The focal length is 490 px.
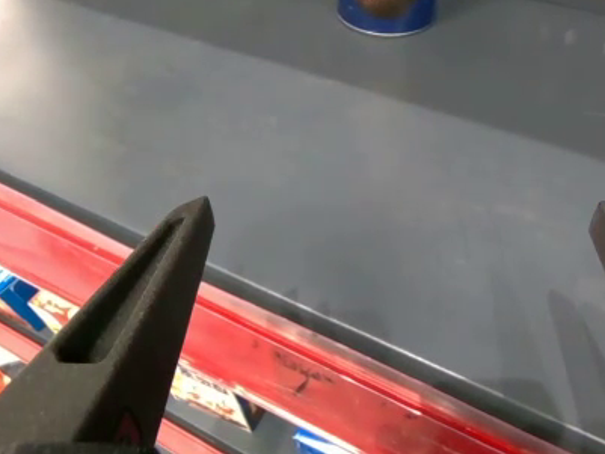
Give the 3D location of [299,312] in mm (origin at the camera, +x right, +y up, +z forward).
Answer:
(-1, -30, 175)

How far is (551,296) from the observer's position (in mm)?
163

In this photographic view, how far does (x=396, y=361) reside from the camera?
6.24 inches

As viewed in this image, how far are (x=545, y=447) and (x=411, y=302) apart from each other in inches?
2.39

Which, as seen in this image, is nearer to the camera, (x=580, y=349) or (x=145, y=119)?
(x=580, y=349)

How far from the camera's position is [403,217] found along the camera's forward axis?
0.639 ft

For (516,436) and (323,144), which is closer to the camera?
(516,436)

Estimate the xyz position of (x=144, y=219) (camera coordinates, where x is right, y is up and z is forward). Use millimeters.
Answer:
(-63, 3, 211)

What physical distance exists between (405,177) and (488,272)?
0.187 ft

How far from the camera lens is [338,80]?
257mm

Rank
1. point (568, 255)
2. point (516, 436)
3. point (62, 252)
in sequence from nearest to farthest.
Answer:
point (516, 436)
point (568, 255)
point (62, 252)

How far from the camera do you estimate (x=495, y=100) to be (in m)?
0.233

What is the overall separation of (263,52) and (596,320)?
21.7cm

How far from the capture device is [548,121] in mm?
221

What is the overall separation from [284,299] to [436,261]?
0.057m

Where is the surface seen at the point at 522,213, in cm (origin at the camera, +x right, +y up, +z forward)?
(8.8, 0.5, 18.8)

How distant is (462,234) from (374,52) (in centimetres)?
13.3

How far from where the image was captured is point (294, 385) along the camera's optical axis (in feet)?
0.598

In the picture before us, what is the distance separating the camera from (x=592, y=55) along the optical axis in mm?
253

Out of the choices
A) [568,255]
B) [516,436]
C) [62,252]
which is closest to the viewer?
[516,436]

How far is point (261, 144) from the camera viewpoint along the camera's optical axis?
9.19 inches

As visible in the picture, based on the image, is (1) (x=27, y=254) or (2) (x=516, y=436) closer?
(2) (x=516, y=436)

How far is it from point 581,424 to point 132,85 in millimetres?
255
